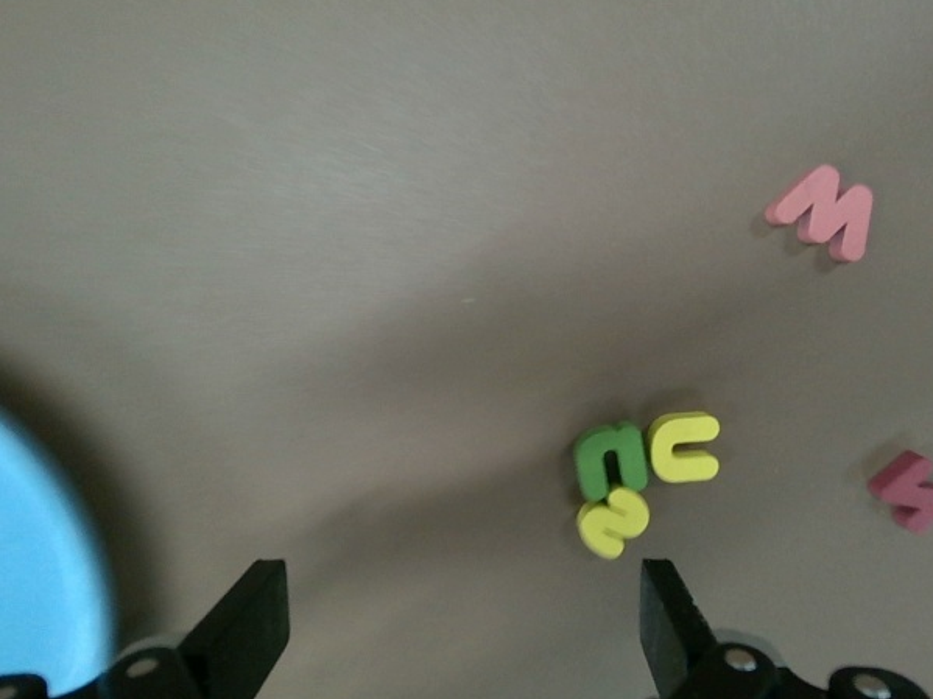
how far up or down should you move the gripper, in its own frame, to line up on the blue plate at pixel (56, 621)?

27 millimeters down.

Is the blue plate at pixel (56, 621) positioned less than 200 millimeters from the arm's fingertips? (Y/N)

Y.

